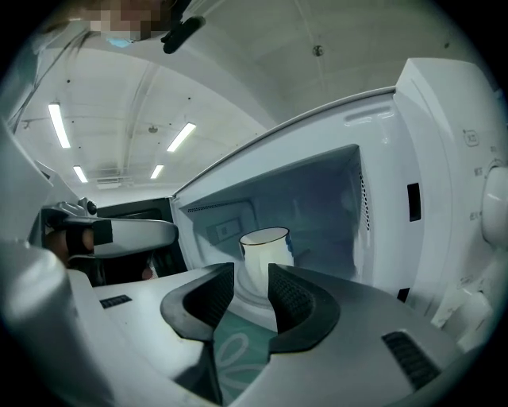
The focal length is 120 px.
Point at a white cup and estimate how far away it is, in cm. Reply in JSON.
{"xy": [265, 247], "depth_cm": 14.2}
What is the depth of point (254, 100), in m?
1.19
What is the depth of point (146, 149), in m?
3.05
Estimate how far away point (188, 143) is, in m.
3.71
